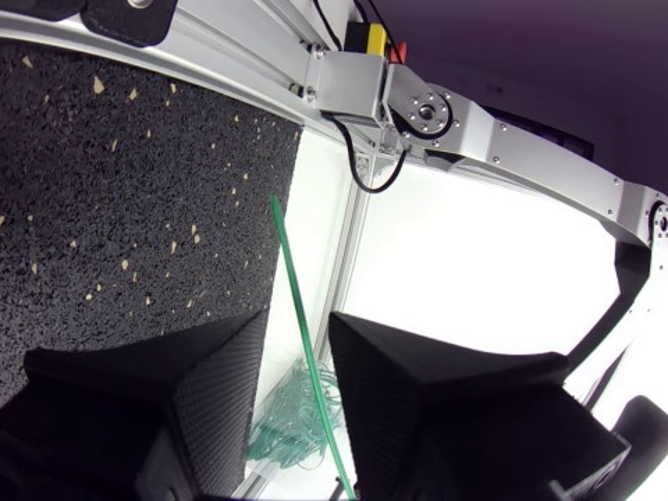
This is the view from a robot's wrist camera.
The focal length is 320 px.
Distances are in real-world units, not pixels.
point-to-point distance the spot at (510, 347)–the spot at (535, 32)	73.9 inches
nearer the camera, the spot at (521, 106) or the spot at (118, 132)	the spot at (118, 132)
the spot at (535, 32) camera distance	51.5 inches
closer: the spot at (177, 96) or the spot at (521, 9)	the spot at (177, 96)
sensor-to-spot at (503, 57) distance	71.4 inches
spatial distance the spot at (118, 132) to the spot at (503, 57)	102.4 inches
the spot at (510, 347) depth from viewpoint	26.5 inches
